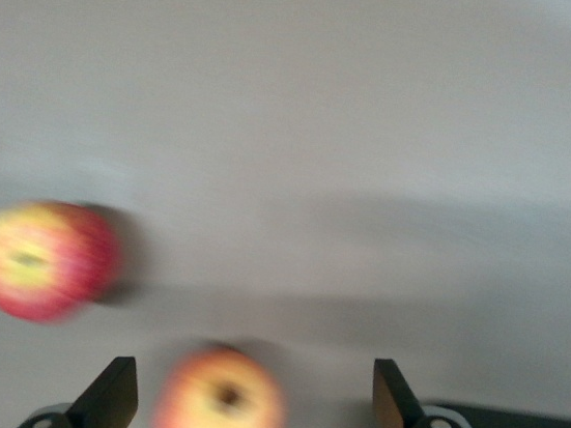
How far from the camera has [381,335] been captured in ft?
0.95

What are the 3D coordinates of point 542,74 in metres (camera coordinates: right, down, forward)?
(0.180, -0.098, 0.284)

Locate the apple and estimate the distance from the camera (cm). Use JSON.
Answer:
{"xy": [220, 412], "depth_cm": 21.7}

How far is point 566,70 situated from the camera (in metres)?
0.28

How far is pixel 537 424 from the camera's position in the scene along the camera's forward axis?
295 mm

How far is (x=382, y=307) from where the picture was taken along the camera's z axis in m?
0.29

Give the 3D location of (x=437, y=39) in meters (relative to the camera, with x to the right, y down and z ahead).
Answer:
(0.105, -0.120, 0.281)

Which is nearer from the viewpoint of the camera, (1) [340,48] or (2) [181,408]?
(2) [181,408]

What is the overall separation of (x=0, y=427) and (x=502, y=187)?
1.325ft

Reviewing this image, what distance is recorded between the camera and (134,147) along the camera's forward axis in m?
0.28

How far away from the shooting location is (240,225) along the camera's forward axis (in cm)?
28.3

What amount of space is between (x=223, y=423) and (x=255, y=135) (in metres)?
0.18

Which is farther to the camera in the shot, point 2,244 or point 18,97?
point 18,97

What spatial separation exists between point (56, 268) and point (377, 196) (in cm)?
20.7

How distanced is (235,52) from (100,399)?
23.2 cm

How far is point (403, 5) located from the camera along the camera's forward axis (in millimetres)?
279

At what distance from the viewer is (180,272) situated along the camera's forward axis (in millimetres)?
284

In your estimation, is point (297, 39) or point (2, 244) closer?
point (2, 244)
